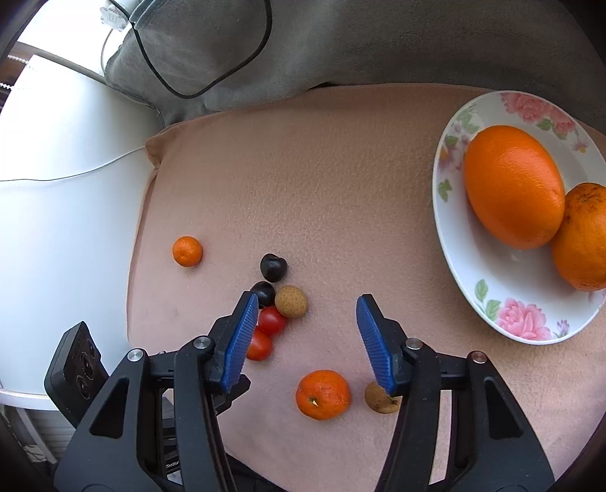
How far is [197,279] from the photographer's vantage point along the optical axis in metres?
0.257

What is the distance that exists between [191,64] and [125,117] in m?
0.221

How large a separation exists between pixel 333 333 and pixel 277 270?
0.222ft

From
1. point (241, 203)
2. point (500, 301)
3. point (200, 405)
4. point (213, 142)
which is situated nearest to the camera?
point (200, 405)

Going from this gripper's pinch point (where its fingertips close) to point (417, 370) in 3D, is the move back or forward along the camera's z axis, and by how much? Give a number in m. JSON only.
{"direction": "back", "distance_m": 0.070}

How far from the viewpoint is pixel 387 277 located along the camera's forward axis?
0.159 m

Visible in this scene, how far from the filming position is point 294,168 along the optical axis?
21.3 centimetres

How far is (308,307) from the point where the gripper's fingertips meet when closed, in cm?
5.8

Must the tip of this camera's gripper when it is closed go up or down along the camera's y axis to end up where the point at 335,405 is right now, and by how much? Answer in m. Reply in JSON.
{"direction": "down", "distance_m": 0.078}

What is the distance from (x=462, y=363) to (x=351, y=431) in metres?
0.137

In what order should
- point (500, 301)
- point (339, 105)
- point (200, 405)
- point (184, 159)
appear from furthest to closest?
1. point (184, 159)
2. point (339, 105)
3. point (500, 301)
4. point (200, 405)

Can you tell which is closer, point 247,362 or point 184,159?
point 247,362

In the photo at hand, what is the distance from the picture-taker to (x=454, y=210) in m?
0.123

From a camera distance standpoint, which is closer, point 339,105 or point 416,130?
point 416,130

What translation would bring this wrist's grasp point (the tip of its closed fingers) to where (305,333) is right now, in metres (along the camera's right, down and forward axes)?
(0.000, 0.041, 0.052)

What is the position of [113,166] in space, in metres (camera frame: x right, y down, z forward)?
(-0.334, -0.126, 0.290)

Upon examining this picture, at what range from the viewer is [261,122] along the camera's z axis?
0.246 meters

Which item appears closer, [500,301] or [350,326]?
[500,301]

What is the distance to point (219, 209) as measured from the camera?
25.6 cm

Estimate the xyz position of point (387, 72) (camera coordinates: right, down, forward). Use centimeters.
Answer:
(6.6, -13.3, 14.3)

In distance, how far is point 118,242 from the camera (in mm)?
329

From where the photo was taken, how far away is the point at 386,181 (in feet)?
0.554

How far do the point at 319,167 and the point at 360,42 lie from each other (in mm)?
115

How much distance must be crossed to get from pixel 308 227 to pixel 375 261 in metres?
0.063

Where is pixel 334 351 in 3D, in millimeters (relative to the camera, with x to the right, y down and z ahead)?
(23, 88, 167)

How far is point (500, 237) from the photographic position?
0.100 meters

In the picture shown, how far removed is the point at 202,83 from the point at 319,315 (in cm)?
28.7
